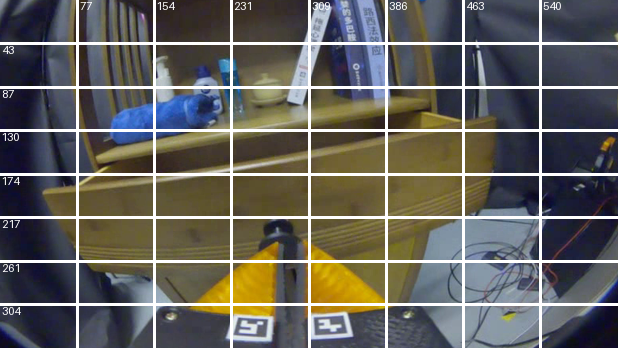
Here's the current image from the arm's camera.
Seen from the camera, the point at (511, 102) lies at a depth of 85.3 centimeters.
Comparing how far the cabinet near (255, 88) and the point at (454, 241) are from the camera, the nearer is the cabinet near (255, 88).
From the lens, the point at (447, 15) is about 69.1 centimeters away.
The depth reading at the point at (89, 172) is 58.6 centimeters.
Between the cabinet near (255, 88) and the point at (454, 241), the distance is 95.2 centimeters.
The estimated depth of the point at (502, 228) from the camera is 88.8 centimeters.
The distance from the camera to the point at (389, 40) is 40.9 centimeters.
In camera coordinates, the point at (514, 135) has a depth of 91.3 centimeters.
